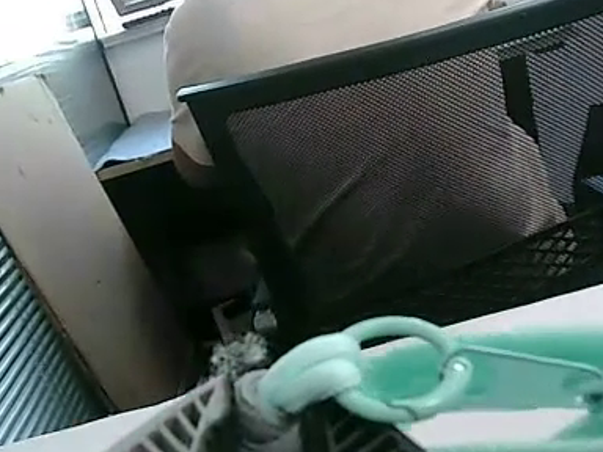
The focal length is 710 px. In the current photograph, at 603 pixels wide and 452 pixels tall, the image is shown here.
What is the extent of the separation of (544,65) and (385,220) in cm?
23.1

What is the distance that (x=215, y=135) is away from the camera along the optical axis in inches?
29.37

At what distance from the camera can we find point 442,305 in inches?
34.23

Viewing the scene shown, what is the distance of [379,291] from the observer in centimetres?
86.9

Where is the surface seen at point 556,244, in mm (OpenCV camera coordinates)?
(297, 21, 833)

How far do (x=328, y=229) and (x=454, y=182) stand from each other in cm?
15.0

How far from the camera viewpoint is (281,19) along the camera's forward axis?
2.812 feet

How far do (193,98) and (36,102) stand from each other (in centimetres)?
73.5

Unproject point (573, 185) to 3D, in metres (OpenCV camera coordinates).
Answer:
(0.307, -0.045, 0.810)

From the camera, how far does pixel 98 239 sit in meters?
1.38

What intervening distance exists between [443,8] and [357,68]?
0.757 feet

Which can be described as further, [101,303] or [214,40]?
[101,303]

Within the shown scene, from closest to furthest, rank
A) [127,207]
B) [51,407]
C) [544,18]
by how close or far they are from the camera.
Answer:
[544,18] < [51,407] < [127,207]

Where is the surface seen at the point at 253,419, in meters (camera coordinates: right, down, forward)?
(-0.008, 0.034, 0.124)

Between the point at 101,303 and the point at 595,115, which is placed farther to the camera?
the point at 101,303

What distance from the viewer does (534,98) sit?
0.74 meters

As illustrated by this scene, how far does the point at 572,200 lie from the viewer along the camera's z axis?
811mm

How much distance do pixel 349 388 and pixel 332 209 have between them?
0.69 metres

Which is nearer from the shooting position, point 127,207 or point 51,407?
point 51,407

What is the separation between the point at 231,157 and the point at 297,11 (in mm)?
215

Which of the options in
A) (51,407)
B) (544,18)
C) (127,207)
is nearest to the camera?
(544,18)

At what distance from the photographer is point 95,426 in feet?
1.78

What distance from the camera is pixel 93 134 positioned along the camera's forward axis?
1.71 m
